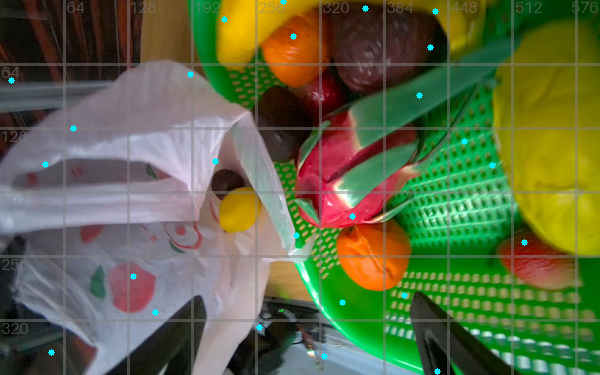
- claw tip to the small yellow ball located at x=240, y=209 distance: 32.1 cm
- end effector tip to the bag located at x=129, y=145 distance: 13.8 cm
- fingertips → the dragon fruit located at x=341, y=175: 8.3 cm
